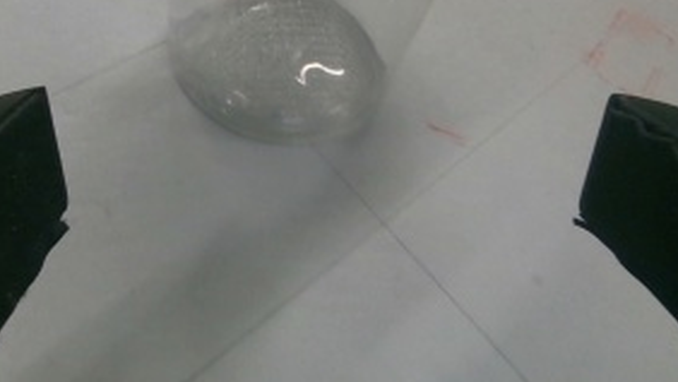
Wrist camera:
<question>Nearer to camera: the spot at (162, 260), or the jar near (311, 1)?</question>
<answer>Pretty sure it's the spot at (162, 260).</answer>
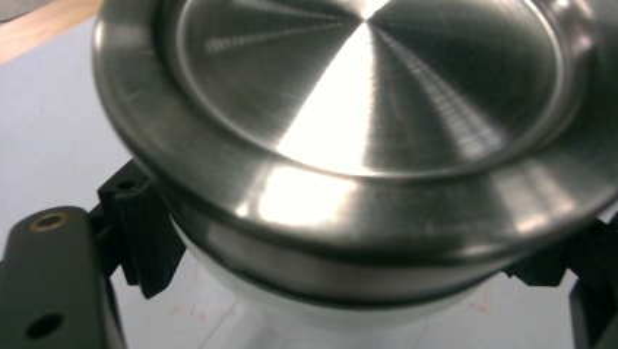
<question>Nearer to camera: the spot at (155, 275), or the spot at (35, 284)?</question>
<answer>Pretty sure it's the spot at (35, 284).</answer>
